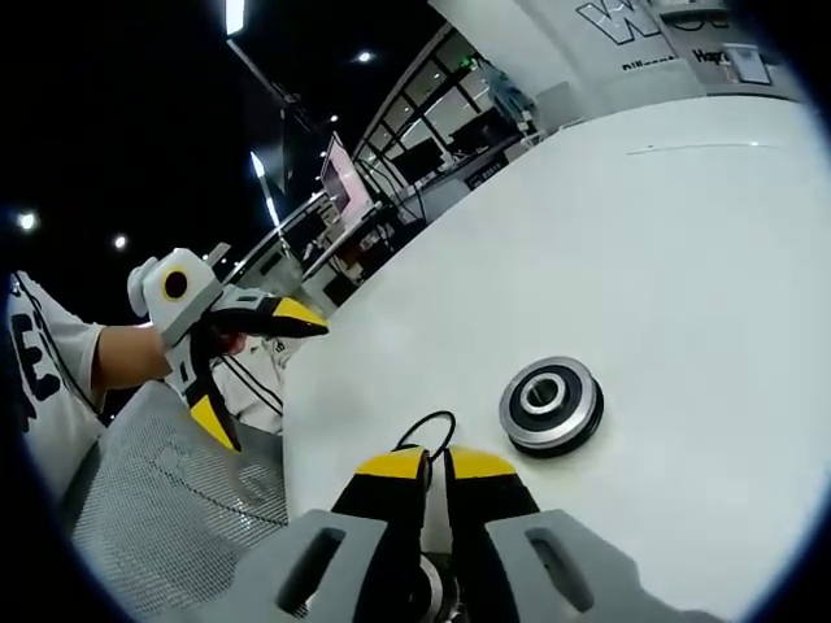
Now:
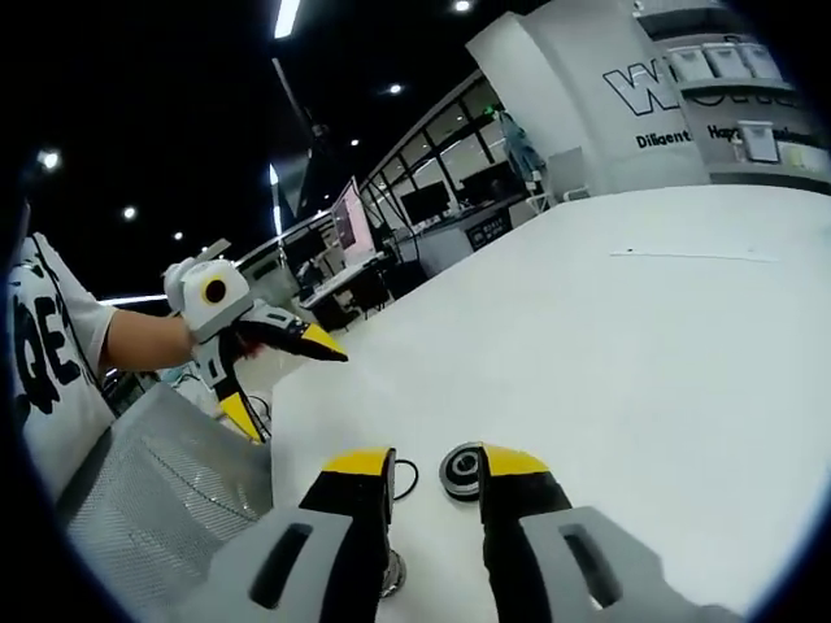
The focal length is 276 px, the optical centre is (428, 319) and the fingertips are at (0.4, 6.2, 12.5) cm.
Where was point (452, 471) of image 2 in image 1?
[520, 407]
